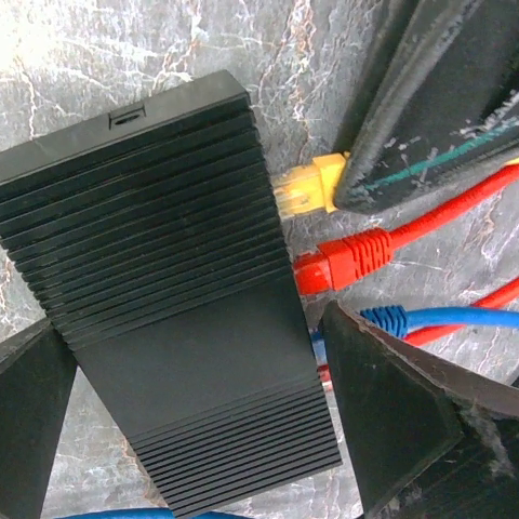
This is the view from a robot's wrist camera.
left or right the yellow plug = right
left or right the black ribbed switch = left
